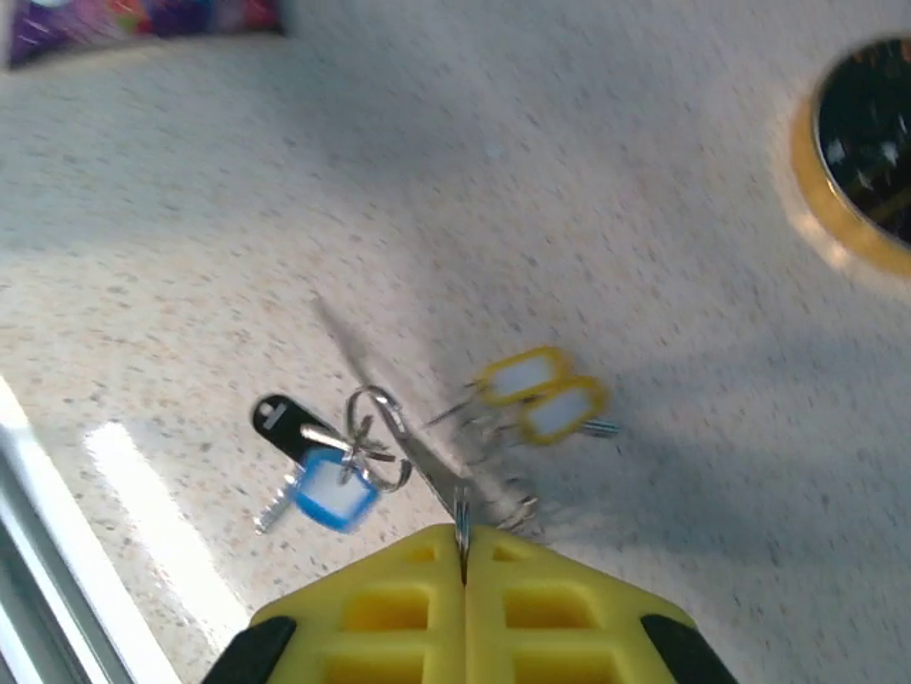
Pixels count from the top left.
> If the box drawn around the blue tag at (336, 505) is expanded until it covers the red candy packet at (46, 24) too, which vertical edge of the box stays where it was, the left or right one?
Right
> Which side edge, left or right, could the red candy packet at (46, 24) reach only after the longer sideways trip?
Right
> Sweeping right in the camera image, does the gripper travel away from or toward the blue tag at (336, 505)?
Away from
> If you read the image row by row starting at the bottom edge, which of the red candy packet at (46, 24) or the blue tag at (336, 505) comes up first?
The blue tag
